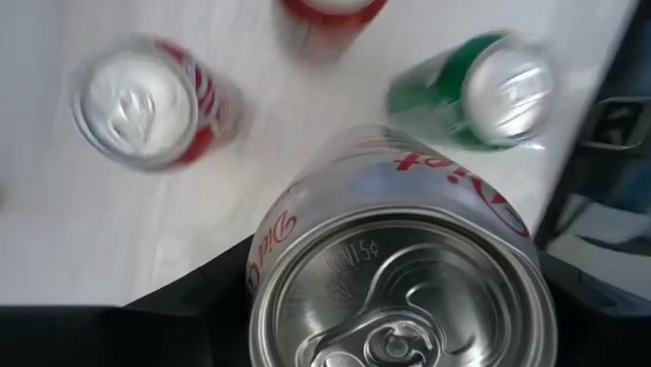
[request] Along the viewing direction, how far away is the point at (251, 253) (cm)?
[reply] 7.9 centimetres.
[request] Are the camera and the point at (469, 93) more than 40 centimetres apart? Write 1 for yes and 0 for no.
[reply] 0
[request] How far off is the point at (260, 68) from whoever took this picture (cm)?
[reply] 27.4 centimetres.
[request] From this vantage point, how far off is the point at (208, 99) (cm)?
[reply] 16.4 centimetres.
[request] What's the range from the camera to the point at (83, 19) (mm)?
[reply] 251 millimetres.
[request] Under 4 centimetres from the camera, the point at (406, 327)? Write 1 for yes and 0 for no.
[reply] 0
